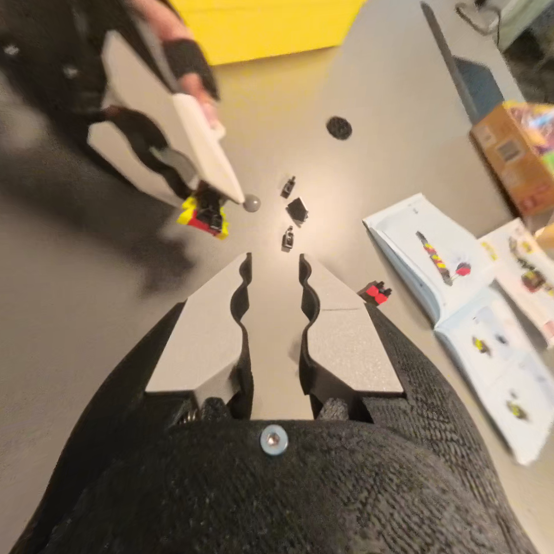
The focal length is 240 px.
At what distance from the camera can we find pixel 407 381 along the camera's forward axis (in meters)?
0.066

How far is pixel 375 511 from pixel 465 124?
509 mm

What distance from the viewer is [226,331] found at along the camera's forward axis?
3.22 inches

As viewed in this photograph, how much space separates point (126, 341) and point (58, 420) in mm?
55

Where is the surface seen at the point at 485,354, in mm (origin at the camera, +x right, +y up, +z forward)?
(206, -76, 233)

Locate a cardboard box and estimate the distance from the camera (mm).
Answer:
(517,154), 315 mm

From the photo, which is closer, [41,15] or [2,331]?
[41,15]

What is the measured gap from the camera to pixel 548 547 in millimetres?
198

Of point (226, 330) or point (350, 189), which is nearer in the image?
point (226, 330)

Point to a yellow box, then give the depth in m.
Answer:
(269,27), 0.241 m

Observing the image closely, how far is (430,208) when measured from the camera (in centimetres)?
28.1

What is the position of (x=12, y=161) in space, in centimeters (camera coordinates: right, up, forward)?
(-20.4, 8.9, 18.0)

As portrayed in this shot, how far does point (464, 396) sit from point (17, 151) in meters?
0.435

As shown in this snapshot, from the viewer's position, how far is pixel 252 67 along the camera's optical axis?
279mm

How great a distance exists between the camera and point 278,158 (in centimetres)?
25.0

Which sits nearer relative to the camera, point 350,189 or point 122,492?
point 122,492

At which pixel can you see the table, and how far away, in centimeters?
(87, 300), 16.7 centimeters

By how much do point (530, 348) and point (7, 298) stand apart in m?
0.474

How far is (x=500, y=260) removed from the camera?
28.7cm

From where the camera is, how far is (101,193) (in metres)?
0.191

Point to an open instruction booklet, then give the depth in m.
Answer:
[451, 300], 0.226 m
